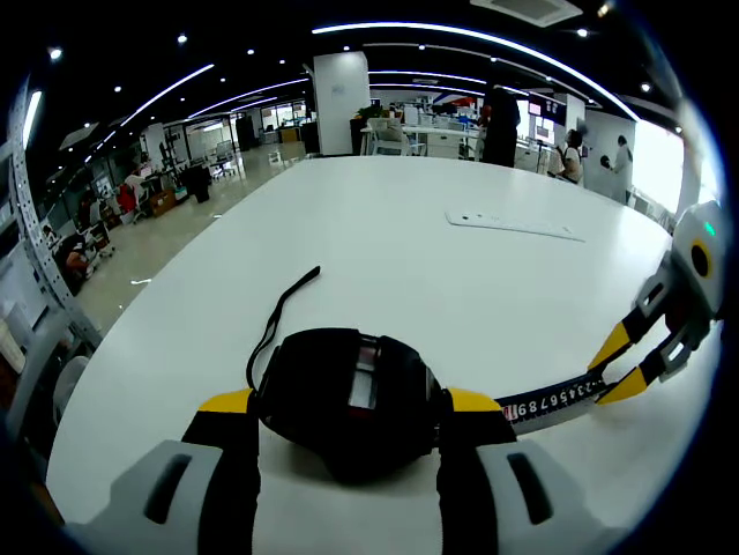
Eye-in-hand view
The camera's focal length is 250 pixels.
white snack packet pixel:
not in view
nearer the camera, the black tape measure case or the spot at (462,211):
the black tape measure case
